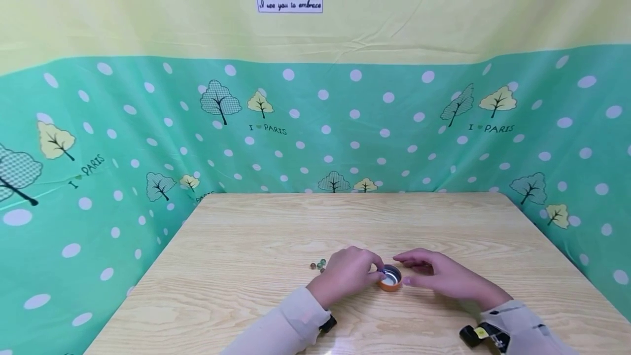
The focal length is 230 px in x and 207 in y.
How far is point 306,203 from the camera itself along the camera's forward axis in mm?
738

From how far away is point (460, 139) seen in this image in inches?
25.61

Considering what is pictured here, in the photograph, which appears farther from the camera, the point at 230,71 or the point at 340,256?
the point at 230,71

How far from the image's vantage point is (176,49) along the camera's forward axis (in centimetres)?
52.4

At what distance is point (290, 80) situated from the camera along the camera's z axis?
55.4cm

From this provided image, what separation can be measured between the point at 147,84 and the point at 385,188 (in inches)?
29.14

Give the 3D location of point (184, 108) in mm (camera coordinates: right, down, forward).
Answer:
(-366, -209, 624)

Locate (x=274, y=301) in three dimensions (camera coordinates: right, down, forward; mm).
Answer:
(-93, 288, 485)

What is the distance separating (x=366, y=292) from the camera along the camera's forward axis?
0.487 metres

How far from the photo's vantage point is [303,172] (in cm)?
73.0

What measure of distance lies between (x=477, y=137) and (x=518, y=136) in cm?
9.6

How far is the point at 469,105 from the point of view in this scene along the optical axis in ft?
1.946

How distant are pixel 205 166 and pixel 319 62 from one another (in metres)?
0.508

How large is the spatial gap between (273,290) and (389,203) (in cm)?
43.7

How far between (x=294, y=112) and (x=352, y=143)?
18.6 cm

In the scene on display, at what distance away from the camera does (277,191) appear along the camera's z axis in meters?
0.798

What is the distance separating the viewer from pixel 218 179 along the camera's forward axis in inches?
31.02

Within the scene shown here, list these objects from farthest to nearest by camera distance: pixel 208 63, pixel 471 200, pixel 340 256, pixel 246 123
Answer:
pixel 471 200, pixel 246 123, pixel 208 63, pixel 340 256

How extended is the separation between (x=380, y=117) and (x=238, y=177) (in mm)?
498

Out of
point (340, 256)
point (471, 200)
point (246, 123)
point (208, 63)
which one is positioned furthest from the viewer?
point (471, 200)

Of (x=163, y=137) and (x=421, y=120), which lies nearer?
(x=421, y=120)

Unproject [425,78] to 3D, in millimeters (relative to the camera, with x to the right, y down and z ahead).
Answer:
(236, -242, 508)

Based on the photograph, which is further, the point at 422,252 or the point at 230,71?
the point at 230,71
